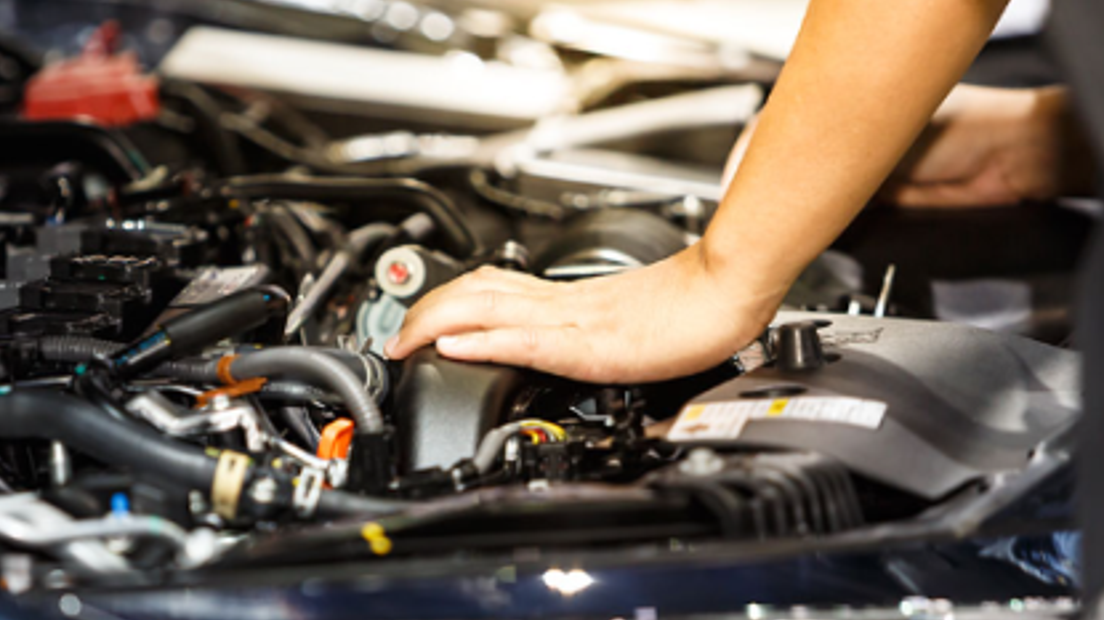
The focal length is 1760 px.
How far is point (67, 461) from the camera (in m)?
0.824
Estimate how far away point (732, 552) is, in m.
0.739
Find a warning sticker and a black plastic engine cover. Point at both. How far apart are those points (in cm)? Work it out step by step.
Warning sticker: at (772, 411), depth ≈ 82.9 cm
Black plastic engine cover: at (919, 395), depth ≈ 83.7 cm
Difference in the image plane ≈ 7.2 cm
Depth difference = 83.7 - 82.9 = 0.8 cm
Total distance = √(difference in the image plane² + depth difference²) = √(7.2² + 0.8²) = 7.2 cm
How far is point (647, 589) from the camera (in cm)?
73.3
